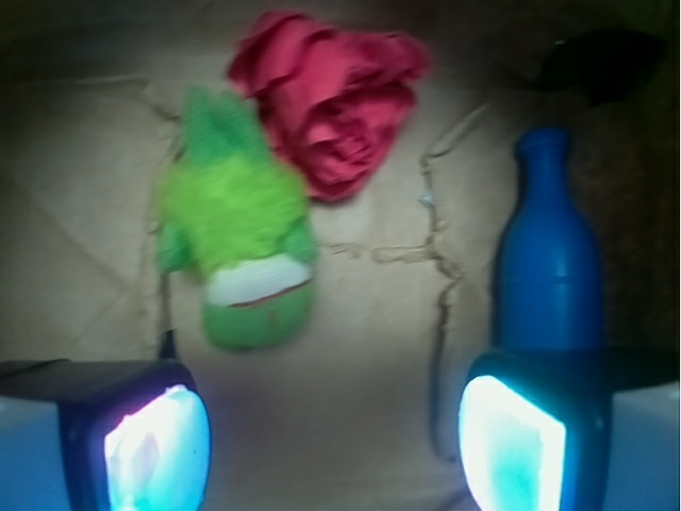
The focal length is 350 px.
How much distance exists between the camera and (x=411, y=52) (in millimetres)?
95

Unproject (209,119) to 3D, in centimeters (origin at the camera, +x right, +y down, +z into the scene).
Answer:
(-3.3, -4.0, 9.9)

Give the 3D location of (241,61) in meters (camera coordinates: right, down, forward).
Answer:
(-0.023, -0.056, 0.095)

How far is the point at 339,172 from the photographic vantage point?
10.5cm

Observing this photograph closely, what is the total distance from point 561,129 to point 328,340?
124 mm

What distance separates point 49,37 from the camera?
110 millimetres

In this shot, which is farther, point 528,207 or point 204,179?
point 528,207

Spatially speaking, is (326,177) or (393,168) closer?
(326,177)

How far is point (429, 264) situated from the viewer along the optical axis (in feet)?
0.451

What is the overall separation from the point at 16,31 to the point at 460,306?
0.190m

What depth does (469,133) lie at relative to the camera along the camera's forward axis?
13.7 centimetres

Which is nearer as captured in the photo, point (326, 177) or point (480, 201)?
point (326, 177)

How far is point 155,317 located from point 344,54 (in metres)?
0.102

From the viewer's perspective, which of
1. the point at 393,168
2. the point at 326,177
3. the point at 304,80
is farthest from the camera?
the point at 393,168

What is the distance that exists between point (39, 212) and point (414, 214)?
13.7 cm

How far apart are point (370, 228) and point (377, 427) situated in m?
0.076

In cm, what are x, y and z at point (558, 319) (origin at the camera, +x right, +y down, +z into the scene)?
(7.8, 2.0, 11.2)

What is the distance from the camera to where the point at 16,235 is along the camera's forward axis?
0.115m

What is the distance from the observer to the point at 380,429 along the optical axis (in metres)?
0.132

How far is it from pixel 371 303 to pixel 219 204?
6.9 centimetres

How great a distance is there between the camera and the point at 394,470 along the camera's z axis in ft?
0.433

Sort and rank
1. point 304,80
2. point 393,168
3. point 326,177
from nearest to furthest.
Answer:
point 304,80
point 326,177
point 393,168

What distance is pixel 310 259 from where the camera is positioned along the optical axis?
10.6cm
